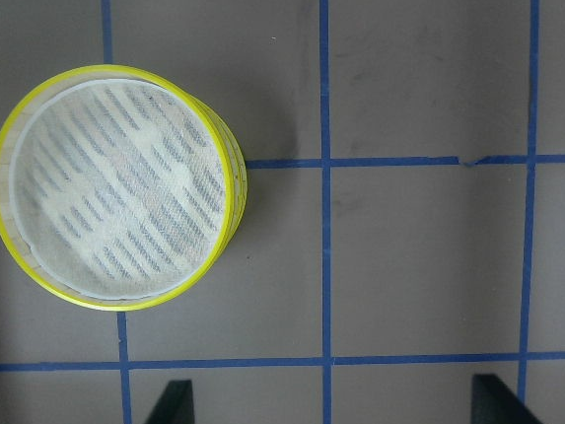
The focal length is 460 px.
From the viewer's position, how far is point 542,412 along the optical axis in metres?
0.553

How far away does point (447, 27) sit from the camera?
51.3cm

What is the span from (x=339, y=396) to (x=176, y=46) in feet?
1.494

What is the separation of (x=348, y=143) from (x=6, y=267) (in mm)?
430

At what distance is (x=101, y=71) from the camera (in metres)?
0.408

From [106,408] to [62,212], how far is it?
10.48 inches

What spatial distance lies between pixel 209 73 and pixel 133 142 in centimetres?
13.2

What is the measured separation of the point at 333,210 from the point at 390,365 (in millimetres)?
202

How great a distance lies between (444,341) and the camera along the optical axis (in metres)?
0.548

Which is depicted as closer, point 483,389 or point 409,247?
point 483,389

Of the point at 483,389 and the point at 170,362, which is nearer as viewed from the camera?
the point at 483,389

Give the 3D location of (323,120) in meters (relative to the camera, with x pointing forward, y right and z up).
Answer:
(0.525, 0.047, 0.104)

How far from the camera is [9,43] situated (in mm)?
526

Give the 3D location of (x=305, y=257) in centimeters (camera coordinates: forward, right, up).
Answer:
(54.2, 2.7, -5.4)

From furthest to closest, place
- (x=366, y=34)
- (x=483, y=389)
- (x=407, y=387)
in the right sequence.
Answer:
1. (x=407, y=387)
2. (x=366, y=34)
3. (x=483, y=389)

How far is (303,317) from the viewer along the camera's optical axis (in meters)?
0.549

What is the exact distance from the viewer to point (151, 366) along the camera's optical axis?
0.559 meters

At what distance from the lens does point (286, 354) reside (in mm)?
554

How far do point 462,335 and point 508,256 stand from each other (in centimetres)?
10.9

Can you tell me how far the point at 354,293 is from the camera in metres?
0.545

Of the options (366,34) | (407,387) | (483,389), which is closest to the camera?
(483,389)

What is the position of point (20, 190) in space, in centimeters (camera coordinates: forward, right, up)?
(44.9, -25.3, 2.0)
